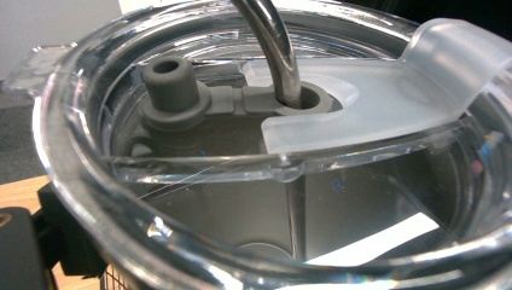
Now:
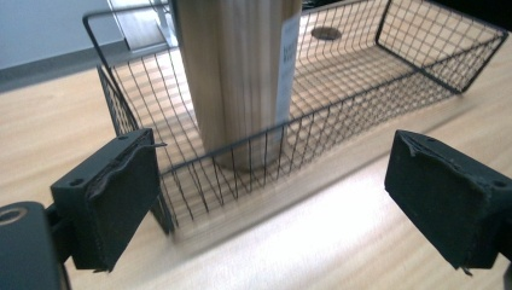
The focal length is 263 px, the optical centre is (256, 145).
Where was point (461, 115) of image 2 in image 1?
out of view
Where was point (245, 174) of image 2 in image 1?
out of view
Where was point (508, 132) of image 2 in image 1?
out of view
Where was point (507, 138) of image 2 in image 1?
out of view
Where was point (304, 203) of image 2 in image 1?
out of view
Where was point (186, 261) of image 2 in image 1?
out of view
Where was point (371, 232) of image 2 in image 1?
out of view
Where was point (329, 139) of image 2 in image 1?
out of view
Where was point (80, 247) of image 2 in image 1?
on the gripper
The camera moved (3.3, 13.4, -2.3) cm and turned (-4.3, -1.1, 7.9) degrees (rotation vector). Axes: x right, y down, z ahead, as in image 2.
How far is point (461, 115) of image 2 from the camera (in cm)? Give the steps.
In image 1: out of view, so can't triangulate
Depth: about 29.6 cm
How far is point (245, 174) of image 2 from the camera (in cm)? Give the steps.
In image 1: out of view, so can't triangulate
Depth: about 25.0 cm
